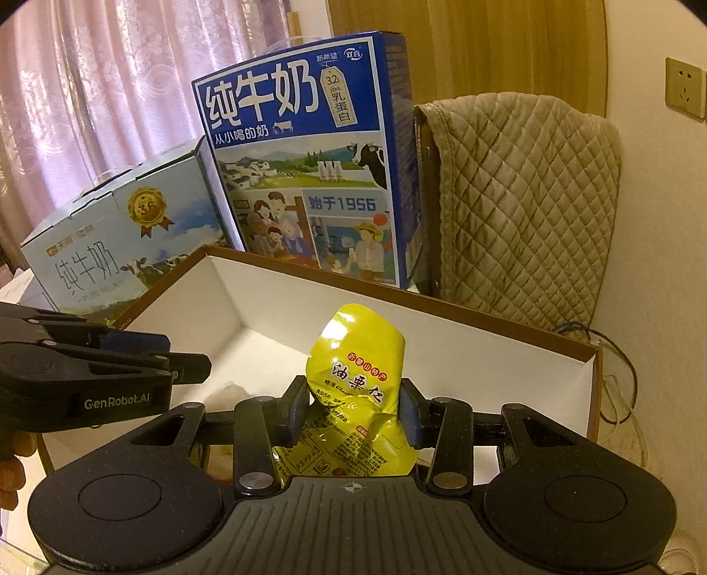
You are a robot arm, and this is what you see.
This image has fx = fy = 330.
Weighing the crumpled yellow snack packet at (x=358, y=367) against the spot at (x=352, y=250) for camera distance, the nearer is the crumpled yellow snack packet at (x=358, y=367).
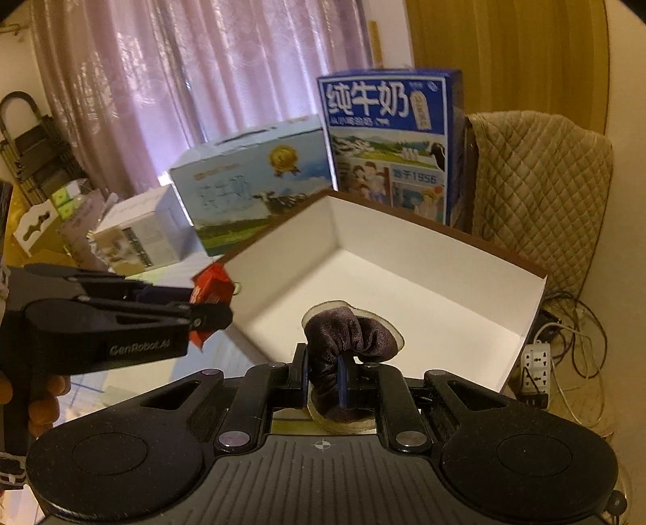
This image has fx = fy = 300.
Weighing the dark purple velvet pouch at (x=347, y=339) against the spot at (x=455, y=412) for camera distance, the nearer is the spot at (x=455, y=412).
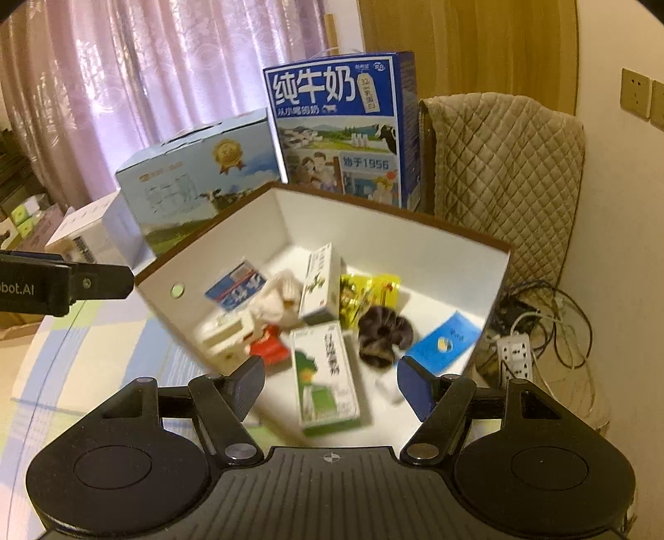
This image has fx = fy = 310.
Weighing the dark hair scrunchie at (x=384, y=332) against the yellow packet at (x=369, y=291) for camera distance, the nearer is the dark hair scrunchie.
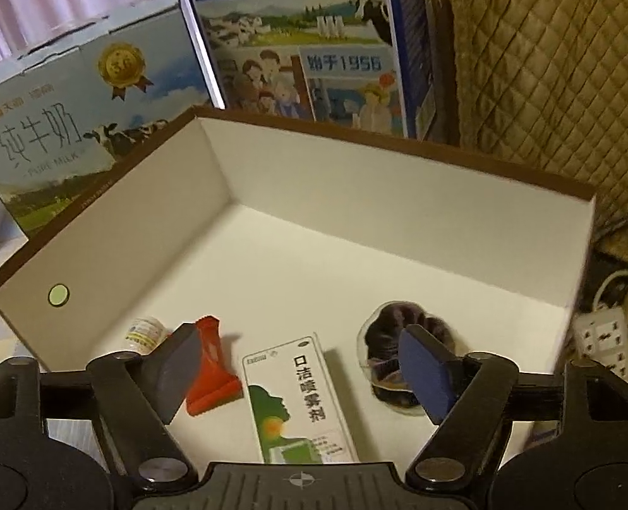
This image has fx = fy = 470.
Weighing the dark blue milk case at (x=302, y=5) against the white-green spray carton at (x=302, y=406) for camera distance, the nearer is the white-green spray carton.
